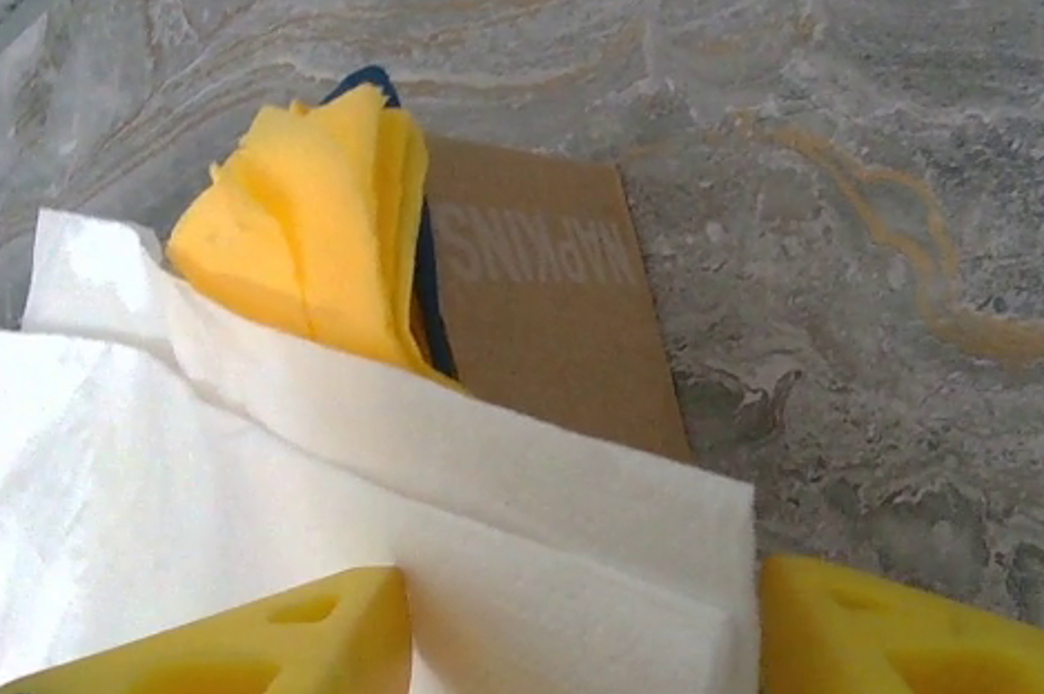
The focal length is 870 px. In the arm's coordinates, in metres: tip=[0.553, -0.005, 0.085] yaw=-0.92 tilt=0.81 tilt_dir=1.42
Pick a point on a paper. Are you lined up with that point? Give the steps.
Paper: pixel (199, 461)
Going straight down, the gripper lands at: (584, 603)
Offset right in the image ≈ -0.075 m
Offset up in the image ≈ 0.011 m
Image right, in the arm's axes = (cos(yaw), sin(yaw)) = (cos(-0.92), sin(-0.92)) = (0.606, -0.796)
Image up, in the arm's axes = (-sin(yaw), cos(yaw)) = (0.796, 0.606)
Move = offset right × image right + offset up × image up = -0.075 × (0.606, -0.796) + 0.011 × (0.796, 0.606) = (-0.037, 0.066) m
New position = tip + move = (0.553, -0.005) + (-0.037, 0.066) = (0.516, 0.061) m
Length of the move = √((-0.037)² + 0.066²) = 0.076 m
Lined up (within 0.02 m)? 0.076 ≥ 0.02, so no
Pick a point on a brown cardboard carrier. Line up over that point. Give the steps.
Brown cardboard carrier: pixel (550, 312)
Going straight down, the gripper lands at: (584, 603)
Offset right in the image ≈ -0.025 m
Offset up in the image ≈ 0.033 m
Image right, in the arm's axes = (cos(yaw), sin(yaw)) = (cos(-0.92), sin(-0.92)) = (0.606, -0.796)
Image up, in the arm's axes = (-sin(yaw), cos(yaw)) = (0.796, 0.606)
Move = offset right × image right + offset up × image up = -0.025 × (0.606, -0.796) + 0.033 × (0.796, 0.606) = (0.011, 0.040) m
New position = tip + move = (0.553, -0.005) + (0.011, 0.040) = (0.564, 0.035) m
Length of the move = √(0.011² + 0.040²) = 0.041 m
Lined up to begin with (within 0.02 m)? 0.041 ≥ 0.02, so no
